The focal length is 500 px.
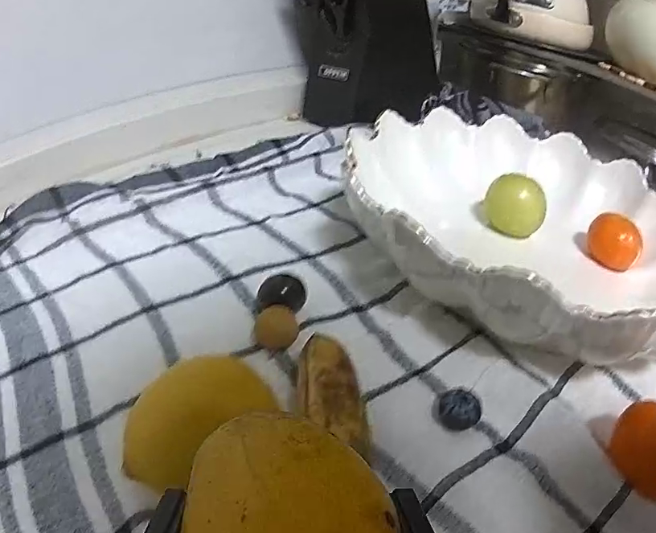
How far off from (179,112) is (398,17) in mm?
259

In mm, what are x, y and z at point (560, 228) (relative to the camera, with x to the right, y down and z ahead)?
(191, -39, 377)

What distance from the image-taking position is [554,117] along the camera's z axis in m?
0.596

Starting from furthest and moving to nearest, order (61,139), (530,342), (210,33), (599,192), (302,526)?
(210,33) → (61,139) → (599,192) → (530,342) → (302,526)

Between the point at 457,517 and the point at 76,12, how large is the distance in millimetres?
499

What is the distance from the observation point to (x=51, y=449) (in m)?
0.191

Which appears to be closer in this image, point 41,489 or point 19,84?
point 41,489

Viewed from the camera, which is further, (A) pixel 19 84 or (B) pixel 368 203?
(A) pixel 19 84

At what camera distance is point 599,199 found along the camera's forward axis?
1.272 feet

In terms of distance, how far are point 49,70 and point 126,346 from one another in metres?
0.318

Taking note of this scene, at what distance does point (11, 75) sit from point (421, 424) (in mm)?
450

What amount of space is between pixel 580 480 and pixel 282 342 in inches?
6.38

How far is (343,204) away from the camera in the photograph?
1.299ft

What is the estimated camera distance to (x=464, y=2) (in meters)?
0.640

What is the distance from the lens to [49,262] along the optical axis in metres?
0.322

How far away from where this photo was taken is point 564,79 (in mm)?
569

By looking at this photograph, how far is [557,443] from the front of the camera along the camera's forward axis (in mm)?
210

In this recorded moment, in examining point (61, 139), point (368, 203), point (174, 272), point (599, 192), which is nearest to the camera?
point (368, 203)

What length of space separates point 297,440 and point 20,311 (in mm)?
257

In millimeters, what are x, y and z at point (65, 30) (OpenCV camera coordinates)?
(-237, -241, 387)

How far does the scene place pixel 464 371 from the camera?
0.247m

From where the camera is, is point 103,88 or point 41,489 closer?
point 41,489

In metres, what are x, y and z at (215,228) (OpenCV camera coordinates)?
(-0.082, -0.029, 0.358)
